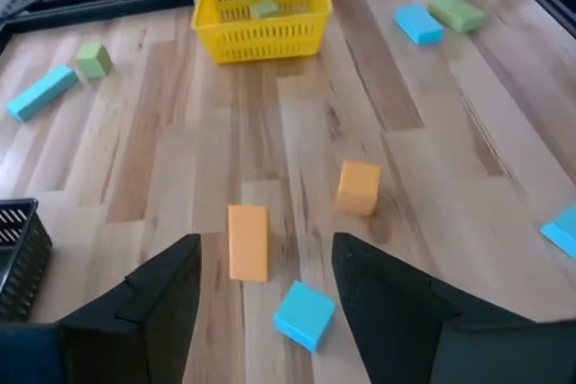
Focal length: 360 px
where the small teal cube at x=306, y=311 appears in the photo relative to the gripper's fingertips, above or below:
below
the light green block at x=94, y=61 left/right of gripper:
left
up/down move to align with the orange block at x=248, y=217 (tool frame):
0.05 meters down
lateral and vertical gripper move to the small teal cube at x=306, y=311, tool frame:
0.03 meters right, then 0.09 meters down
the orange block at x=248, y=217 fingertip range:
0.15 meters
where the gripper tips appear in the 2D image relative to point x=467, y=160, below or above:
below
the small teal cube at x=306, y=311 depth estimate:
0.22 meters
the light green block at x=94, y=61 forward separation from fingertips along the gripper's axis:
0.37 meters
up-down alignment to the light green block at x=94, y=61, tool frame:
0.06 meters up
